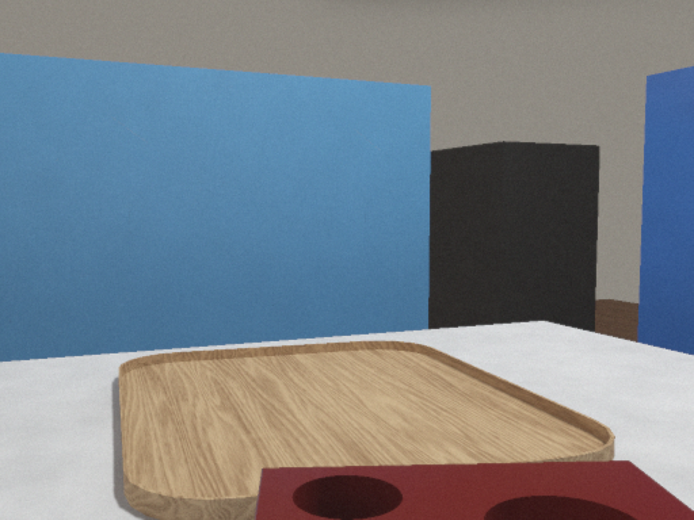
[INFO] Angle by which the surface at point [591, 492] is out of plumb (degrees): 90 deg
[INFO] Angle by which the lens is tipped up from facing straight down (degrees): 86 deg
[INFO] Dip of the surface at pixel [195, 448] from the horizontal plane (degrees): 0 deg
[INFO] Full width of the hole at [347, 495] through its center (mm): 29mm
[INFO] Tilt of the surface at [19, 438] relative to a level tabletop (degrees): 0 deg
